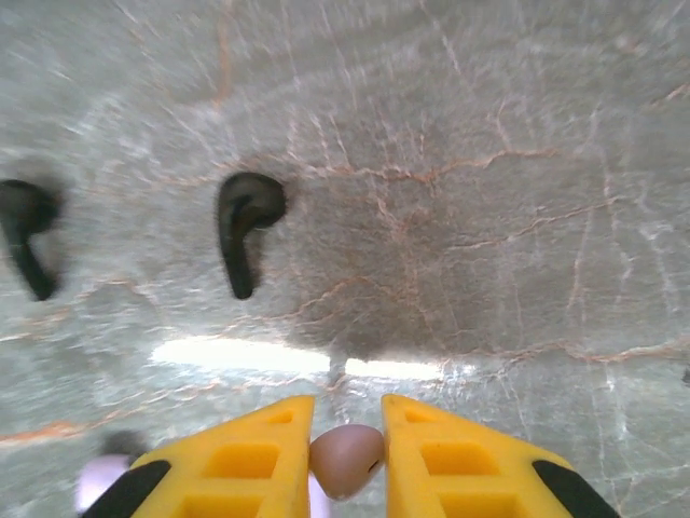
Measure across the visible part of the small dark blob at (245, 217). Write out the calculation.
Physical span ~ 2.4 cm
Endpoints: (225, 266), (263, 174)
Span in pixels = sqrt((263 - 225)**2 + (266 - 174)**2) = 100 px
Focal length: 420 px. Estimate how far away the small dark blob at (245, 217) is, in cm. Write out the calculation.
Depth = focal length * physical span / span in pixels = 420 * 2.4 / 100 = 10.1 cm
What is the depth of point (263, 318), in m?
0.115
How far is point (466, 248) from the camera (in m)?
0.106
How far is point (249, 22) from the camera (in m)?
0.097
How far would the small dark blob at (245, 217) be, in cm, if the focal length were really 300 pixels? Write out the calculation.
Depth = focal length * physical span / span in pixels = 300 * 2.4 / 100 = 7.2 cm
